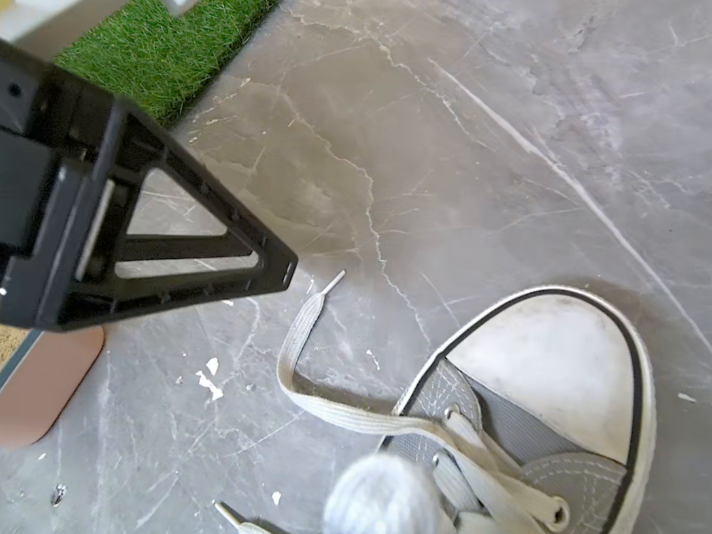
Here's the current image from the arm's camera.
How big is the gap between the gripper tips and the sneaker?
3.3 in

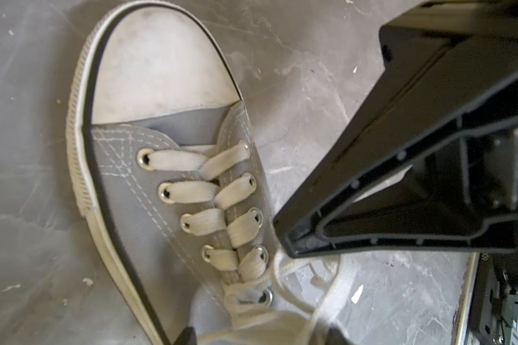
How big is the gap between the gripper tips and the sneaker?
2.8 in

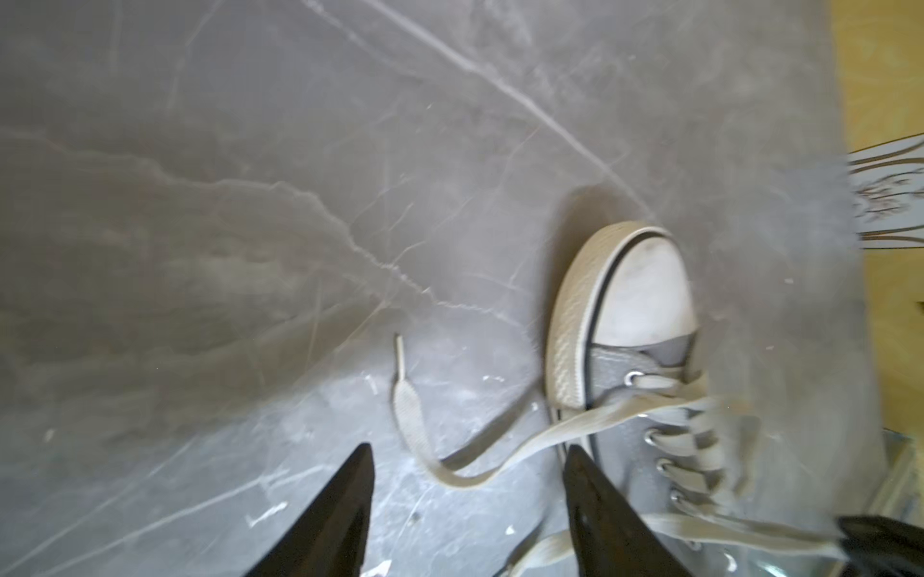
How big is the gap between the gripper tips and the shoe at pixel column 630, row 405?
4.0 in

